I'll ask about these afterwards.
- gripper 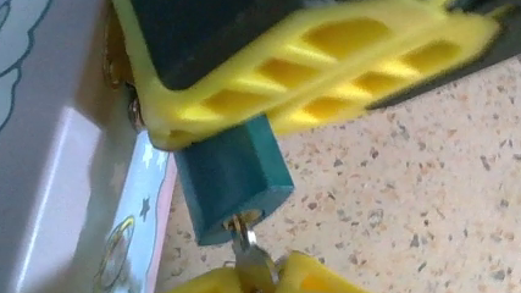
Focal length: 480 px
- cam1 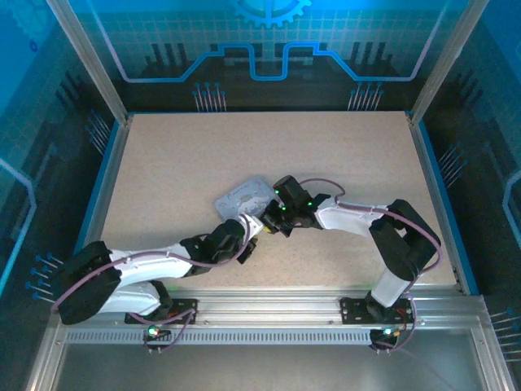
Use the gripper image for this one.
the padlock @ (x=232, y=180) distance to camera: 85 mm
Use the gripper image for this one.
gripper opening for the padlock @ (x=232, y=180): 15 mm
